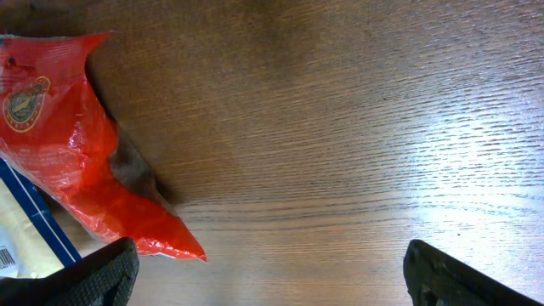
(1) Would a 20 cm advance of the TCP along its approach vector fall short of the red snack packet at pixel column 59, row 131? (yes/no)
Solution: No
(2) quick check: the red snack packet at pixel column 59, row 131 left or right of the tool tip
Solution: Left
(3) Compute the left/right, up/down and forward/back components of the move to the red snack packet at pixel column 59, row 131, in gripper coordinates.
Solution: Left 11.2 cm, up 2.1 cm, forward 6.4 cm
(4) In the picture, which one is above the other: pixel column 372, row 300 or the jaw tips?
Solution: The jaw tips
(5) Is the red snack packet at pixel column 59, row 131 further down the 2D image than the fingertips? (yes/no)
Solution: No
